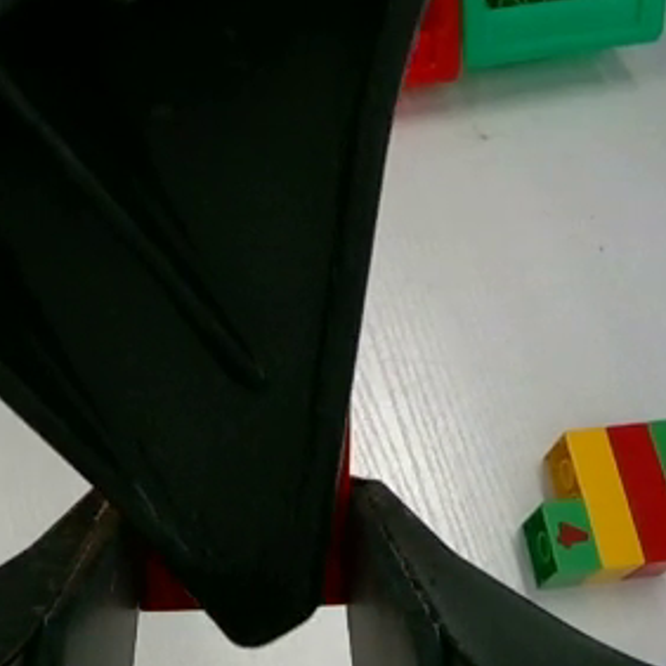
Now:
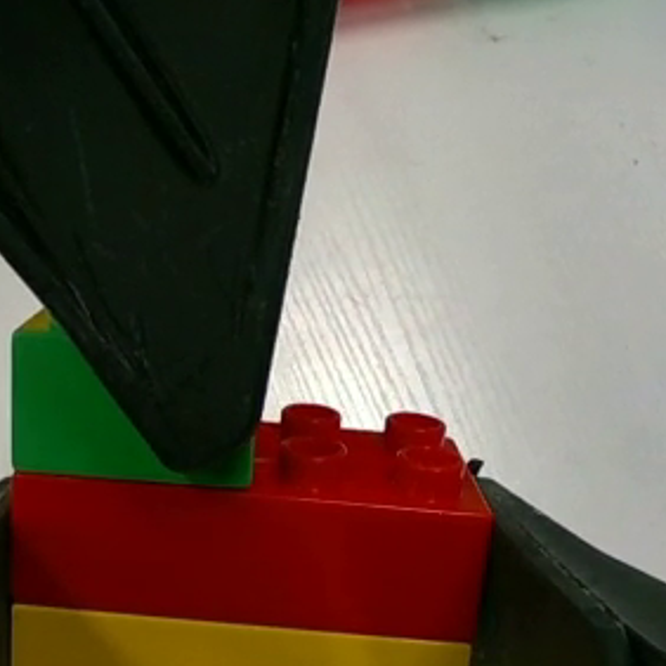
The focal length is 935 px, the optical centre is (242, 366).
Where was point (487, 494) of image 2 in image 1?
[367, 514]
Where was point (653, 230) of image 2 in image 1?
[611, 309]
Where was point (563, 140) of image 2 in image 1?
[538, 228]
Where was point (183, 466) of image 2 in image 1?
moved
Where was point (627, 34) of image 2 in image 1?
[601, 135]
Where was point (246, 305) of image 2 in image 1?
moved
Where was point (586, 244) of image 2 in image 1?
[552, 319]
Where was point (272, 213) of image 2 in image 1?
moved
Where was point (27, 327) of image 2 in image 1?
moved
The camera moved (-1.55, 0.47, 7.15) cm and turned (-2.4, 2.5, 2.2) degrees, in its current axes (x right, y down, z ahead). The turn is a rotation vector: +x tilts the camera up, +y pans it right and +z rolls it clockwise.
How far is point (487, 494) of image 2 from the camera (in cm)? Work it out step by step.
In image 1: (367, 514)
Lens distortion: small
Corrected for the turn = (367, 514) rotated by (2.4, -2.5, -2.2) degrees = (330, 469)
Disparity in x = 330 - 487 = -157 px
Pixels from centre = 330 - 242 = 88 px
Depth = (focal length * move right - pixels from centre * move ahead) / disparity = (935 * (-1.55) - 88 * 7.15) / (-157) = (-1449.25 - 629.2) / (-157) = -2078.45 / (-157) = 13.2 cm
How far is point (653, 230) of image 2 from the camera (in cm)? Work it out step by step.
In image 1: (611, 309)
Lens distortion: small
Corrected for the turn = (611, 309) rotated by (2.4, -2.5, -2.2) degrees = (563, 258)
Disparity in x = 563 - 653 = -90 px
Pixels from centre = 563 - 242 = 321 px
Depth = (focal length * move right - pixels from centre * move ahead) / disparity = (935 * (-1.55) - 321 * 7.15) / (-90) = (-1449.25 - 2295.15) / (-90) = -3744.4 / (-90) = 41.6 cm
